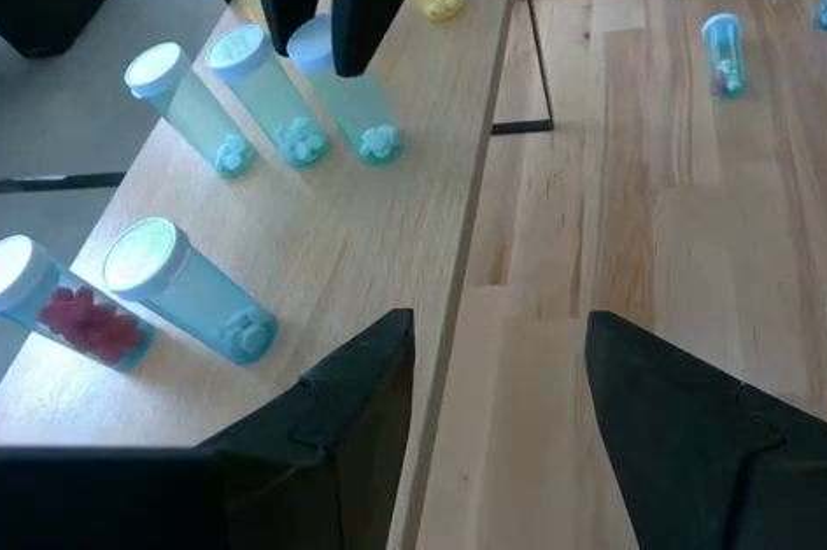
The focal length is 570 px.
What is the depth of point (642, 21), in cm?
46.9
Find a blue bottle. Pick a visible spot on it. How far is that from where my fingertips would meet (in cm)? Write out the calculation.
Where the fingertips would meet: at (512, 338), depth ≈ 11.0 cm
Blue bottle: at (158, 272), depth ≈ 16.2 cm
Ahead = object depth - fingertip depth = 16.2 - 11.0 = 5.2 cm
Right of the fingertips ≈ -9.7 cm
Down from the fingertips ≈ -1.0 cm
Distance = √(ahead² + right² + down²) = √(5.2² + (-9.7)² + (-1.0)²) = 11.1 cm
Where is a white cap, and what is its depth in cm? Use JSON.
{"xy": [6, 275], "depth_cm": 18.2}
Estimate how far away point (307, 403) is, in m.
0.068
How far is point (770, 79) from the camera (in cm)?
39.8
